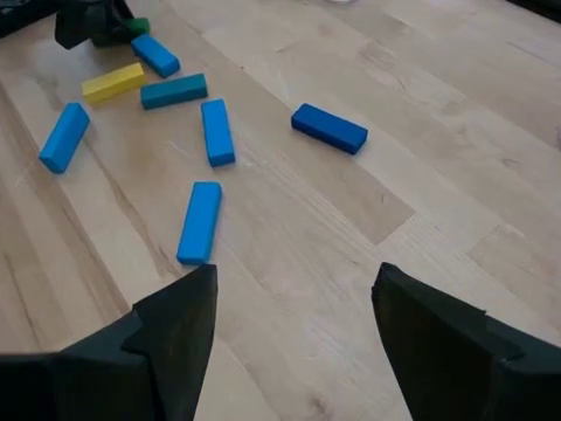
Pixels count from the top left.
**With x increasing rightward in the image, would sorting the list [the blue block at pixel (340,133), the blue bar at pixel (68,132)] by descending x leave it unchanged?
A) no B) yes**
B)

**If the picture were rotated 90 degrees to the right, would the blue bar sit below or above the green rectangular block at pixel (182,89)?
A) below B) above**
B)

**In a photo editor, should I drag the yellow block at pixel (125,80) right or left to bring it horizontally closer to the blue block at pixel (340,133)?
A) left B) right**
B)

**Cutting the print down the middle and keeping only the right piece, would you still have most of the yellow block at pixel (125,80)?
A) yes B) no**
B)

